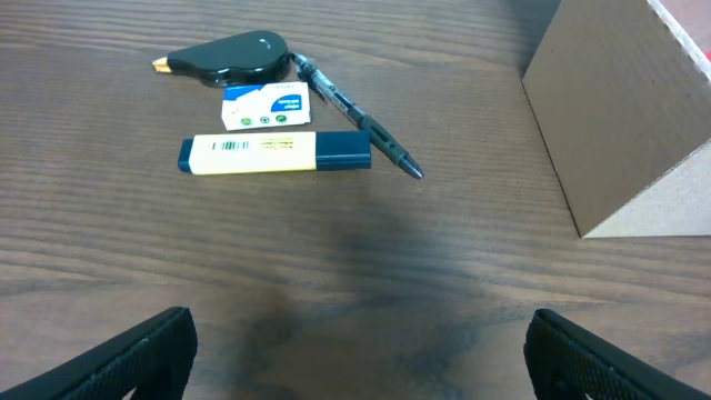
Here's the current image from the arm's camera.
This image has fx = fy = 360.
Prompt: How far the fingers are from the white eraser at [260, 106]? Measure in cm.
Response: 17.8

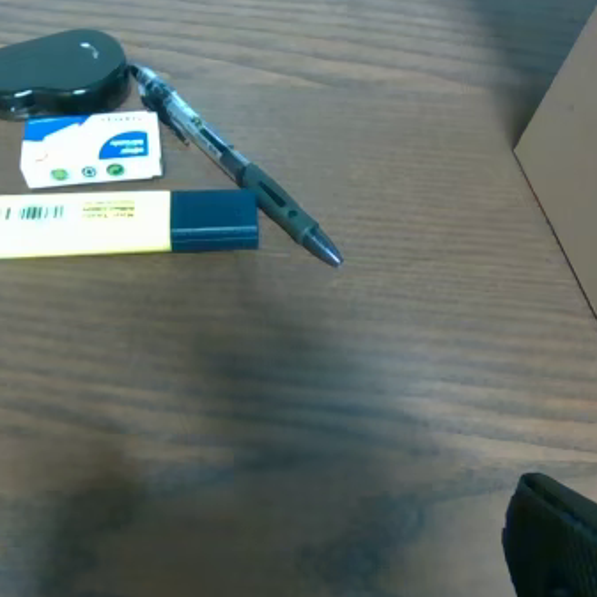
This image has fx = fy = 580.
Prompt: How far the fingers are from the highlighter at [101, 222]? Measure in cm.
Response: 14.5

